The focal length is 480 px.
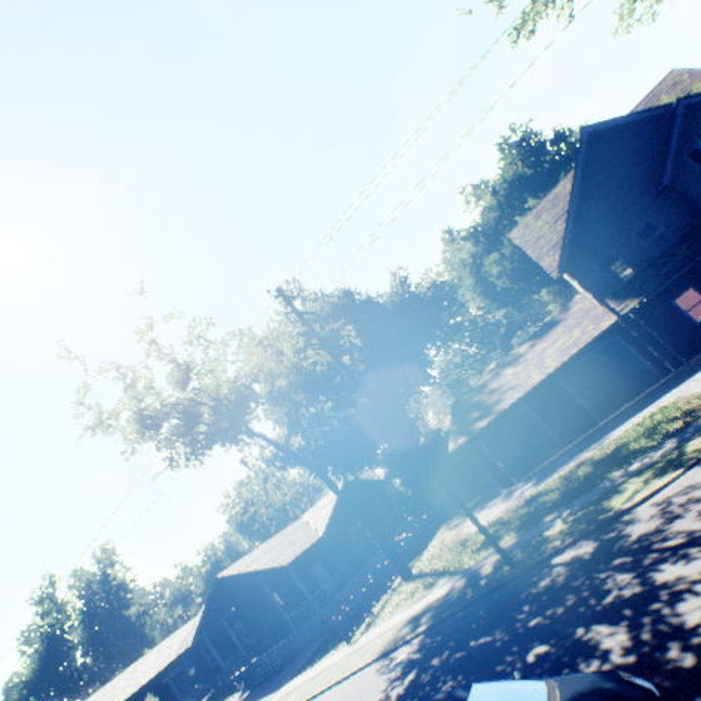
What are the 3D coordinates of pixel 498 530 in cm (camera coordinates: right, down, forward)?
(606, 756, 1988)

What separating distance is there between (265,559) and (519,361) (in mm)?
20180

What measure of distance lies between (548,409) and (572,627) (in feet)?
58.5

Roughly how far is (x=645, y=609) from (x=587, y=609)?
4.97ft

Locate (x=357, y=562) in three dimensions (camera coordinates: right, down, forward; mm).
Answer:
(386, 14824, 32455)

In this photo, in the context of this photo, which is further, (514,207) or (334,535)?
(514,207)

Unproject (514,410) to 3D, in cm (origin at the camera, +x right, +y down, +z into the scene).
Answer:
(890, 341, 2676)

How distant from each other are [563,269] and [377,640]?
1928 cm

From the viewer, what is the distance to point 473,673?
413 inches

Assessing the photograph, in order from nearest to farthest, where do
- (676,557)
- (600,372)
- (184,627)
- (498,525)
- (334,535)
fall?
1. (676,557)
2. (498,525)
3. (600,372)
4. (334,535)
5. (184,627)

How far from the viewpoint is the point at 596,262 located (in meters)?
24.8

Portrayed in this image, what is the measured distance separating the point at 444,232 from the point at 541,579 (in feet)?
204

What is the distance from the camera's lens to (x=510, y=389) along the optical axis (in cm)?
2699

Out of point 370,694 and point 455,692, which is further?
point 370,694

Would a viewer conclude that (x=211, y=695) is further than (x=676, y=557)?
Yes

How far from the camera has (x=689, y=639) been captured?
7003 millimetres

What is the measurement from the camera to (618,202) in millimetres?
24249

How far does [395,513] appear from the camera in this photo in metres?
40.2

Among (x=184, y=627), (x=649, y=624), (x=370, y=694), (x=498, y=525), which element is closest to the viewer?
(x=649, y=624)

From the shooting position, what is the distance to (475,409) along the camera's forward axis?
28.9m

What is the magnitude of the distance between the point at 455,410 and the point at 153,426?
18807mm

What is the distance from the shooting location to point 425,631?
15228mm

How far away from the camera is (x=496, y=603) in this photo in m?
13.2
